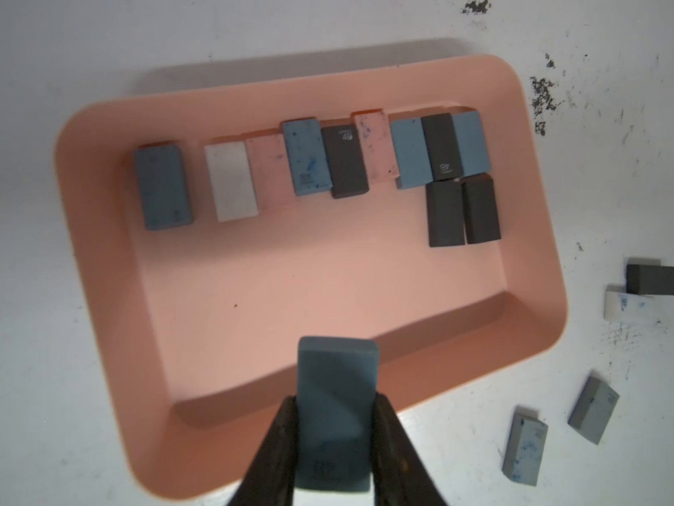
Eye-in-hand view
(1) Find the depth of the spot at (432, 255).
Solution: Depth: 21.5 cm.
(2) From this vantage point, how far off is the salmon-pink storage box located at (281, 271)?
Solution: About 18.9 cm.
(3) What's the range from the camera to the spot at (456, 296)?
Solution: 22.0 cm, roughly.
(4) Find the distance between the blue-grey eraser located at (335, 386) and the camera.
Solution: Approximately 8.7 cm.
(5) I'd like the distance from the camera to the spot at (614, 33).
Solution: 26.4 cm from the camera.
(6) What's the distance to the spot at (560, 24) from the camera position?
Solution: 24.9 cm, roughly.
